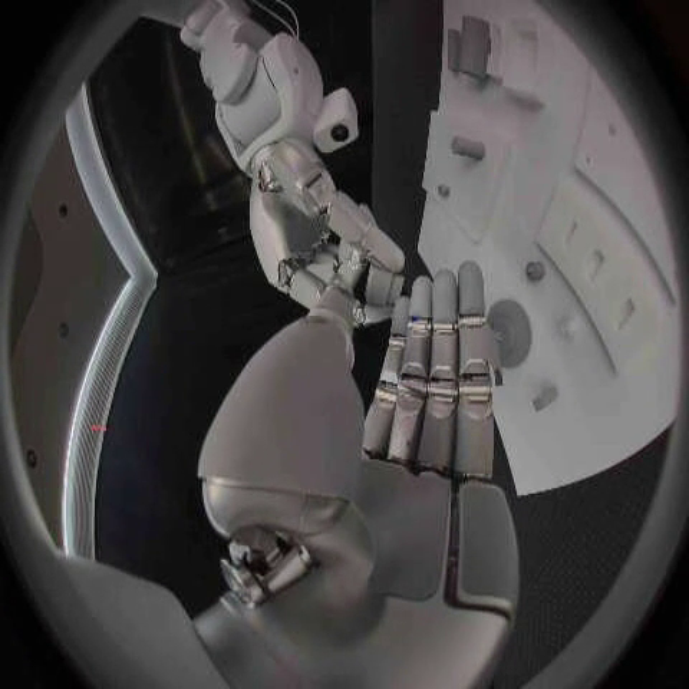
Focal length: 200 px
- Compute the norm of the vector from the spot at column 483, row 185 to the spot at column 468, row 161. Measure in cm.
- 3.2 cm.
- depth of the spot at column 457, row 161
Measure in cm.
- 17.8 cm.
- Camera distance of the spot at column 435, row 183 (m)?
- 0.234 m.
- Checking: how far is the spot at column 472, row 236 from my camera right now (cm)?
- 19.7 cm.
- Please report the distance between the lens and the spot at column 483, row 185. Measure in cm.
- 15.3 cm.
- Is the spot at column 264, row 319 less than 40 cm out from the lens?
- Nope.
